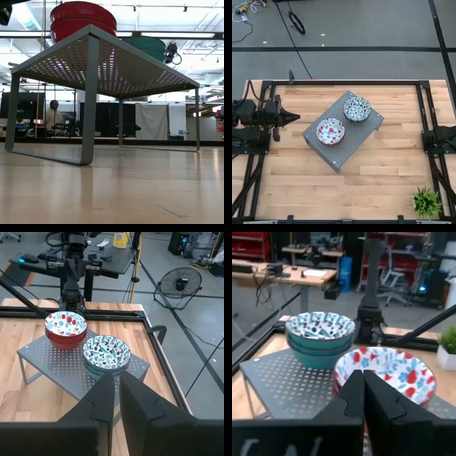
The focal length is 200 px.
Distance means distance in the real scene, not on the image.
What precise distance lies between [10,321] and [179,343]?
190.1 cm

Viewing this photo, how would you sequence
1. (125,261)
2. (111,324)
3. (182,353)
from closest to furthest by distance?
(111,324) → (125,261) → (182,353)

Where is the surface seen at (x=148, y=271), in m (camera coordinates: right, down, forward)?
(0.680, -1.369, 3.861)

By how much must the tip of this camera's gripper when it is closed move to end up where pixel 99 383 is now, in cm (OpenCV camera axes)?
(-0.9, -0.2, -2.2)

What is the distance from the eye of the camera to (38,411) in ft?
1.924

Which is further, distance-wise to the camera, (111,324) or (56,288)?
(56,288)

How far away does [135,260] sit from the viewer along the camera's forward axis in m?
1.539

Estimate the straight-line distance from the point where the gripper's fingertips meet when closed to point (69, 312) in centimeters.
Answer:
50.3

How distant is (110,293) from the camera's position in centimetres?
290.5

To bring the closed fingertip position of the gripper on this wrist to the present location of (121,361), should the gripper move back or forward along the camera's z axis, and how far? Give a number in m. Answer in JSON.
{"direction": "forward", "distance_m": 0.370}

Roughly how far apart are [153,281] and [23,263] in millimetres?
2724

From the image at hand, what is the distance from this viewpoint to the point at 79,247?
646 millimetres

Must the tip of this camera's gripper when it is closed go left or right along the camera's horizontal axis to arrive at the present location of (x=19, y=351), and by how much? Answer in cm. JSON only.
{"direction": "left", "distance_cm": 27.0}

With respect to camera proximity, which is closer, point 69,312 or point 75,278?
point 69,312

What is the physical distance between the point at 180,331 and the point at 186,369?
0.629m

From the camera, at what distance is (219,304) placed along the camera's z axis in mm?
3258

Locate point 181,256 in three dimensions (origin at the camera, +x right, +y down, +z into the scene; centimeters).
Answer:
(164.1, -209.5, 490.2)

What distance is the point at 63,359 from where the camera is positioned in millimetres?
562

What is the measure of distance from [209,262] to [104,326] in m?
4.382

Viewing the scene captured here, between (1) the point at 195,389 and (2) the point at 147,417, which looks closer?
(2) the point at 147,417

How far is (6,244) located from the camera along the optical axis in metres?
3.798

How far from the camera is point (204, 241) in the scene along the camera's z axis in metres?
4.759

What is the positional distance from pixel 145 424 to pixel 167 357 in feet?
7.022

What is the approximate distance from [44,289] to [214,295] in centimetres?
275.5

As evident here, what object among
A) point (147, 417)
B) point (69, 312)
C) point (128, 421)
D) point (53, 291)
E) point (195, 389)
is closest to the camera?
point (147, 417)

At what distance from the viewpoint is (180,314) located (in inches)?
112.01

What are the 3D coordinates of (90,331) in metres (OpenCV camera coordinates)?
(-0.074, -0.041, 0.679)
